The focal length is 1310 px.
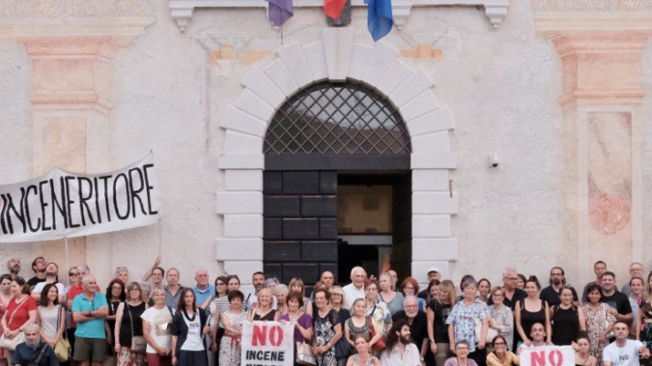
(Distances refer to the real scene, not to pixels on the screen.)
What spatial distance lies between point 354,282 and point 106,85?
4845 mm

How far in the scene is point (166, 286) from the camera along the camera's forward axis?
1833 centimetres

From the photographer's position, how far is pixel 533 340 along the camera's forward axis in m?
16.1

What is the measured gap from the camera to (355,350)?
53.2 ft

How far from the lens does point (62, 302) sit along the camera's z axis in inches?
684

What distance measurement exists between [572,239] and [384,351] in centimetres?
395

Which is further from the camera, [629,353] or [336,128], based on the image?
[336,128]

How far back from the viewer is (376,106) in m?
19.3

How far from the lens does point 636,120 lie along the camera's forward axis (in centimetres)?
1879

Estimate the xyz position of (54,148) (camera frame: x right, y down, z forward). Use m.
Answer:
(-3.94, -0.51, 19.00)

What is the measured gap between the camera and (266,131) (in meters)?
19.2

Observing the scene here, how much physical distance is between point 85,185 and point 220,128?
2.11 metres

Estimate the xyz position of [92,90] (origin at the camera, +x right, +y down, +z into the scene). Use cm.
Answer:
(-340, -135, 1901)

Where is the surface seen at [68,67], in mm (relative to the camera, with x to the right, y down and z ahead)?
(-3761, -1690, 19059)

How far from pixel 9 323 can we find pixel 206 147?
3876 mm

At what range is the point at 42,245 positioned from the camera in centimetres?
1902

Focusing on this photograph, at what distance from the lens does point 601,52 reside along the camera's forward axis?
1881cm

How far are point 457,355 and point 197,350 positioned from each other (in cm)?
325

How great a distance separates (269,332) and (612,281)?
463 cm
